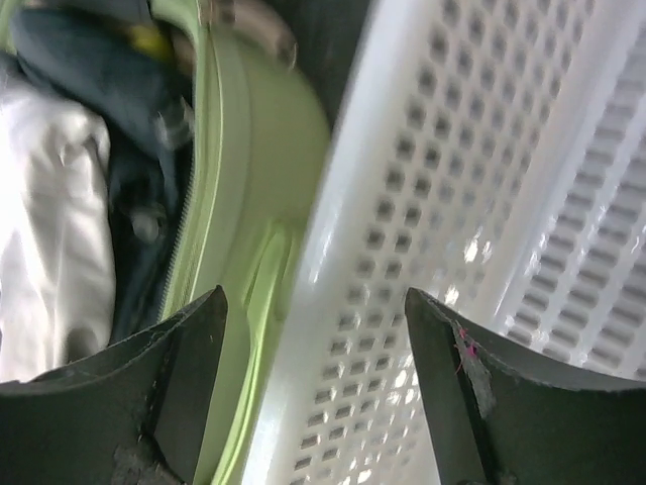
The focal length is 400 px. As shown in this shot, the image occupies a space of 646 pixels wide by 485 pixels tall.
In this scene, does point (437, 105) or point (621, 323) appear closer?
point (437, 105)

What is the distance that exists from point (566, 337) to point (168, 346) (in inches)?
6.53

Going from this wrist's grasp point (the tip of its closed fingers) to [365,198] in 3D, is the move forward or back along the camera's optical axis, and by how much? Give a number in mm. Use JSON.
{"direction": "back", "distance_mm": 27}

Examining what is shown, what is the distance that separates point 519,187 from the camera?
0.160 metres

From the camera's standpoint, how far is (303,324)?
0.425 ft

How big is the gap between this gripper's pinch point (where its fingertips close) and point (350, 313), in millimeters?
18

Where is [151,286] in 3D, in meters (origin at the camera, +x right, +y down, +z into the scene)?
(-0.085, 0.021, 0.196)

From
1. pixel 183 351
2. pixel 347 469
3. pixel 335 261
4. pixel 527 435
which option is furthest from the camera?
pixel 347 469

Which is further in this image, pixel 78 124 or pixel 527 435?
pixel 78 124

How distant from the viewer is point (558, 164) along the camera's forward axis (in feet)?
0.565

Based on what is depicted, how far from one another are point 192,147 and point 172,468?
126 mm

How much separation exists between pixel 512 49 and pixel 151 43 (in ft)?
0.493

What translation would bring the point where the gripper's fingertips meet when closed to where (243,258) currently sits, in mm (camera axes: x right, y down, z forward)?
(-32, -14, 25)

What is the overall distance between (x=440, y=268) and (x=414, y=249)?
18 millimetres

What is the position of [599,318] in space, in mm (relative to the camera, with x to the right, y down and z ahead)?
(117, 32, 165)

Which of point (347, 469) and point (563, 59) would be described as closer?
point (563, 59)

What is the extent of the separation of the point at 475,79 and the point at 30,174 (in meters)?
0.194

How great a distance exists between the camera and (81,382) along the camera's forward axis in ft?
0.220

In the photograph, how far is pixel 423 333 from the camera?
0.411ft

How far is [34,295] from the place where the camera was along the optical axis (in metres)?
0.191

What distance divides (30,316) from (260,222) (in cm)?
12.7

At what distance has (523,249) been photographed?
0.182 metres

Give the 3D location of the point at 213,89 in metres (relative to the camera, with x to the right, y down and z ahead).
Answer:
(-0.041, -0.059, 0.151)

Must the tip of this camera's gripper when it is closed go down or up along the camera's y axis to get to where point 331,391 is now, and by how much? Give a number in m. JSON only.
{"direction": "down", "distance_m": 0.035}

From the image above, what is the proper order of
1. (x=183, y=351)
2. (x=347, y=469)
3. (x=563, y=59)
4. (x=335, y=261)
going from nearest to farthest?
(x=183, y=351) → (x=335, y=261) → (x=563, y=59) → (x=347, y=469)

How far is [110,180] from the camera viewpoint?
19.4cm

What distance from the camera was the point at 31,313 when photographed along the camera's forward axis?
0.192m
